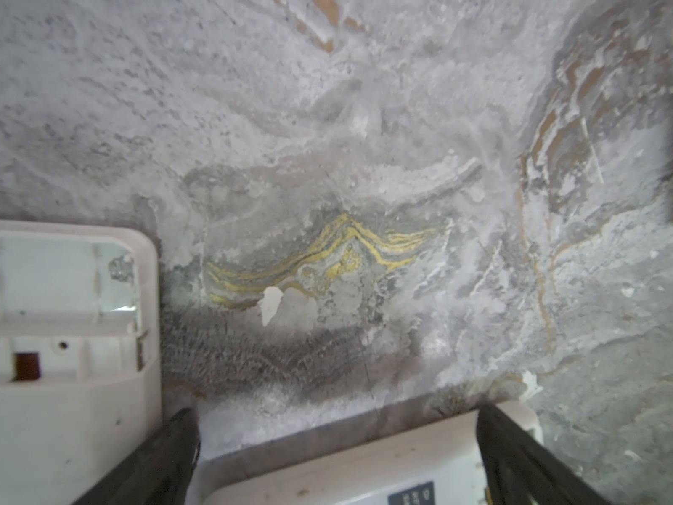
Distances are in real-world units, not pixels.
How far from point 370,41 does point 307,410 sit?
12.0 cm

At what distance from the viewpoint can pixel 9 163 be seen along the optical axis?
76mm

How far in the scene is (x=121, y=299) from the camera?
0.257ft

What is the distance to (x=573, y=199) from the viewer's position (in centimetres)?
11.5

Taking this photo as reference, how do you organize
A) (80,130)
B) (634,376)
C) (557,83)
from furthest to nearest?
(634,376)
(557,83)
(80,130)

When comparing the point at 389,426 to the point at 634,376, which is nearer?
the point at 389,426

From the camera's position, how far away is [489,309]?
4.50 inches

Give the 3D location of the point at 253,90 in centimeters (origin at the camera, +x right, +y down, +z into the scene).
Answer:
(-2.5, -4.5, 8.6)

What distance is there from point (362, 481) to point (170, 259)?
9.4 cm

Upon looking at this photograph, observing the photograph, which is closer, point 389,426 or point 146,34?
point 146,34

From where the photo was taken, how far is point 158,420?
0.09 metres

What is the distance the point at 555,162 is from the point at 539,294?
0.05 m

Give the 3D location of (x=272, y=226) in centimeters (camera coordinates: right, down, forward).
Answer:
(-2.1, -0.8, 9.2)

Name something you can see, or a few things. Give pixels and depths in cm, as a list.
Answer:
- open white housing (49,394): 7.2 cm

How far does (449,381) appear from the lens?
115 millimetres

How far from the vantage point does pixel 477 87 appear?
100 mm

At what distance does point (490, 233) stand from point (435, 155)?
0.119 feet

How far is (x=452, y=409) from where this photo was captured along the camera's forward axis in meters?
0.12
